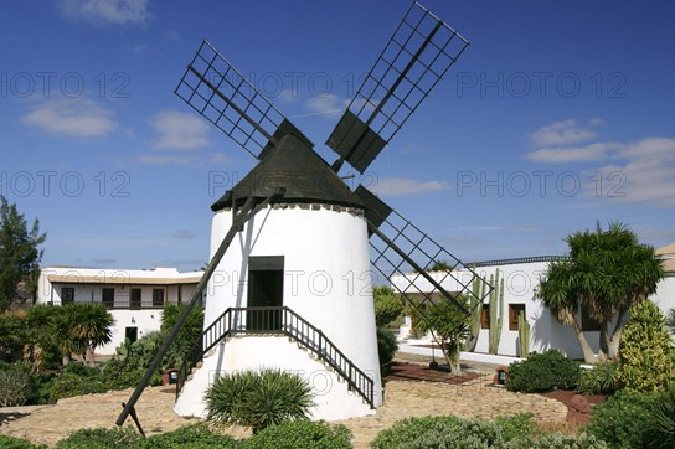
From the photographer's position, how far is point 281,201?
14687mm

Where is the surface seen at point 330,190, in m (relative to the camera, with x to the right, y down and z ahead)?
(-0.18, -0.91, 15.40)

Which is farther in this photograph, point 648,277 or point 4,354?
point 4,354

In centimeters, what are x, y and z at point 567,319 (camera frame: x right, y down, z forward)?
(943, 389, 2383)

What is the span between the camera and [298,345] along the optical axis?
13.8 metres

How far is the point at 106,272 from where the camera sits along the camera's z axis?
41393 mm

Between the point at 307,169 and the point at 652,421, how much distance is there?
9.79 meters

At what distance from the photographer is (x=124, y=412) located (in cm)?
1126

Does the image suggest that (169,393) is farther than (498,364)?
No

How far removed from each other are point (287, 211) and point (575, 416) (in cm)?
864

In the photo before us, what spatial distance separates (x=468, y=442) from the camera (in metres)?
7.38

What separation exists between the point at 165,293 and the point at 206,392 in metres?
31.8

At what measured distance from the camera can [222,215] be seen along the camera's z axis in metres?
15.7

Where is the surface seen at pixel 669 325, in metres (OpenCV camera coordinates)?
(13.06, 3.98, 22.94)

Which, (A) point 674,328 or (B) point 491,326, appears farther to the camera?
(B) point 491,326

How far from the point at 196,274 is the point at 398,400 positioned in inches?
1157

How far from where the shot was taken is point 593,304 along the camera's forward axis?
22.7 metres

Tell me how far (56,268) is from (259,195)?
3402 cm

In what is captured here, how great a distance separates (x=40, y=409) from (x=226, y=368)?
6144mm

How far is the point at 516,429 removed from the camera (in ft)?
30.5

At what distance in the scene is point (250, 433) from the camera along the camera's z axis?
1205 cm

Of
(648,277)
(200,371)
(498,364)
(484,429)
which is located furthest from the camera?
(498,364)

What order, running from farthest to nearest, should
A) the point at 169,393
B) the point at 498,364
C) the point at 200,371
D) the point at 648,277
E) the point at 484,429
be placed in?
the point at 498,364 > the point at 648,277 > the point at 169,393 > the point at 200,371 > the point at 484,429
